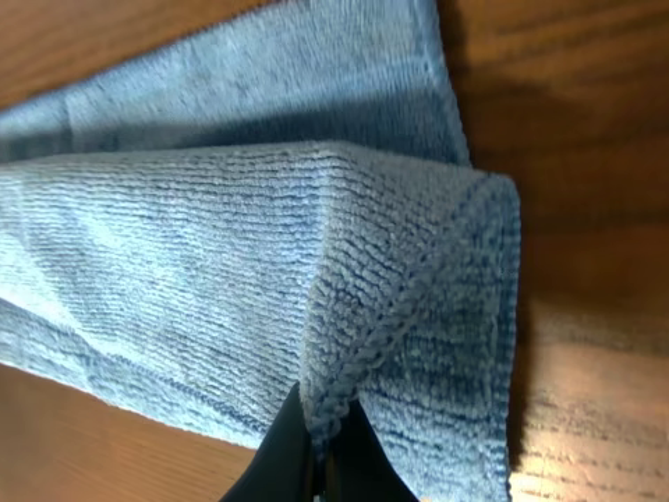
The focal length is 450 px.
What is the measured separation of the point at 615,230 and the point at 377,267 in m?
0.05

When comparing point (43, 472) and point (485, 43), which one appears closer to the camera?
point (485, 43)

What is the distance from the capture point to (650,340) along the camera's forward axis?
3.65 inches

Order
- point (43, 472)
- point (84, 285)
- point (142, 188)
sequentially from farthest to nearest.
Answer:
point (43, 472) → point (84, 285) → point (142, 188)

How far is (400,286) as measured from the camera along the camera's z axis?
8.6cm

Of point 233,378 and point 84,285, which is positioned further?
point 84,285

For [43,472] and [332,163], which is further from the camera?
[43,472]

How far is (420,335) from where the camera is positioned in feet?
0.35

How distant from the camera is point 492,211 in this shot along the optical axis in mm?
93

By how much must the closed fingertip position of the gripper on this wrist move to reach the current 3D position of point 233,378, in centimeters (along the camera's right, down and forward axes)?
(-2.6, 0.4, 3.9)

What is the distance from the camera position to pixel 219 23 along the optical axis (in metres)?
0.13

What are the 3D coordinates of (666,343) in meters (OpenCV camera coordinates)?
(0.066, 0.018, 0.091)

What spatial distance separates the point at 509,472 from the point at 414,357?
0.04 metres

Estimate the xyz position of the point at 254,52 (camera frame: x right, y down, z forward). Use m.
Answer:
(-0.022, -0.054, 0.121)

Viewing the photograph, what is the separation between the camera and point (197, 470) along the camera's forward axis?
0.18 meters

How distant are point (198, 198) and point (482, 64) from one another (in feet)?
0.24

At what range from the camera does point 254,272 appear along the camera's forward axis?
117 millimetres

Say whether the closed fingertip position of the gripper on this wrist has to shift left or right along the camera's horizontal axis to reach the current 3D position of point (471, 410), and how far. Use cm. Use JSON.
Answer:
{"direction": "right", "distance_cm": 3.6}

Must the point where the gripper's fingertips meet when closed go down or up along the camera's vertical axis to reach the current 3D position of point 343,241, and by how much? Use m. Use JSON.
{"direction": "up", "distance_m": 0.036}

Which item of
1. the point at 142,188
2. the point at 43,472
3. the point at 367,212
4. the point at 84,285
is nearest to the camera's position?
the point at 367,212

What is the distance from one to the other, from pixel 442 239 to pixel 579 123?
3.6cm

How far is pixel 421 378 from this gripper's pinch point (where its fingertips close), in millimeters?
29

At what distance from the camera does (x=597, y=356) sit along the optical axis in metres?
0.10

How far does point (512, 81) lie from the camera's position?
0.10 meters

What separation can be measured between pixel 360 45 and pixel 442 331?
70mm

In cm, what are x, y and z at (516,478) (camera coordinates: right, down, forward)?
(4.5, 5.7, 11.4)

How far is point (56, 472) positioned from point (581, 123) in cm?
30.9
